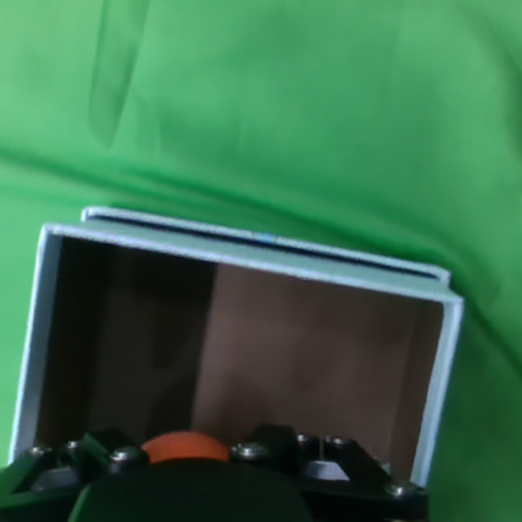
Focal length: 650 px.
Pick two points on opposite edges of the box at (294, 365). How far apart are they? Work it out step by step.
Physical size ~ 15.1 cm
Edges: (28, 328), (445, 387)
Size in the image = sqrt((445 - 28)**2 + (387 - 328)**2) = 421 px
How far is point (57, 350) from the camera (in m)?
0.273
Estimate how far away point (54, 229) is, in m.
0.237
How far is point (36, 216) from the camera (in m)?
0.317
